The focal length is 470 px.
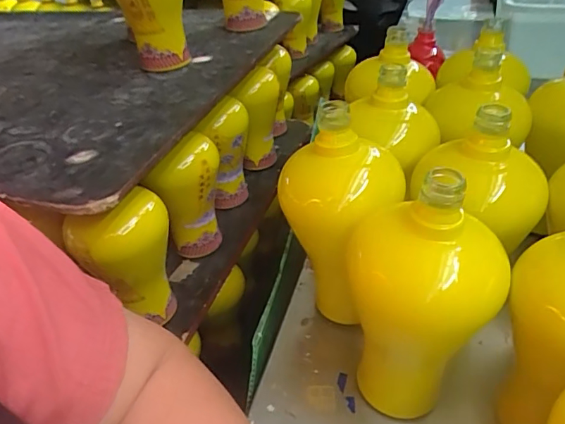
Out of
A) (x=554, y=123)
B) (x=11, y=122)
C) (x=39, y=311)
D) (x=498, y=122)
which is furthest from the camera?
(x=11, y=122)

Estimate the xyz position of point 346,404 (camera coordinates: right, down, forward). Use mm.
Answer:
(55, 163, 400)

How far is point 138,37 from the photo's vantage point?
59.9cm

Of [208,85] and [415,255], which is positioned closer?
[415,255]

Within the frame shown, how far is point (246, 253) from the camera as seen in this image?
0.809 m

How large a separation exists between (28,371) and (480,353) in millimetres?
387

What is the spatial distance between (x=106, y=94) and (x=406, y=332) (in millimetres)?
455

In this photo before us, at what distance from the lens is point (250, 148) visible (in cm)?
79.5

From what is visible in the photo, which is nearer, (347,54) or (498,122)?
(498,122)

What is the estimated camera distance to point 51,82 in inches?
24.13

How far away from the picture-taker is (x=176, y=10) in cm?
57.9

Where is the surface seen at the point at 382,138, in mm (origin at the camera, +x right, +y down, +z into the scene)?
(97, -71, 458)

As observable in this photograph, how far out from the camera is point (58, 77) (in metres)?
0.626

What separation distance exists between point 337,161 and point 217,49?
366 millimetres

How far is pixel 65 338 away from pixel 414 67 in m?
0.469

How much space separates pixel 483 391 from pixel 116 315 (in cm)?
36.7

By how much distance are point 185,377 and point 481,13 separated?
3.899 ft

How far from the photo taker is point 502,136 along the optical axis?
0.364 m

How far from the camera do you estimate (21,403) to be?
22.8 centimetres

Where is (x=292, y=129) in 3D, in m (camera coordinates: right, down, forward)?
(0.019, -0.162, 0.932)

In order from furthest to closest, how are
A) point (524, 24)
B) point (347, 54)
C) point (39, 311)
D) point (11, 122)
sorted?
point (347, 54), point (524, 24), point (11, 122), point (39, 311)

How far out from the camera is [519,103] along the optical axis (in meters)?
0.488

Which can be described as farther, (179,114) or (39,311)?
(179,114)
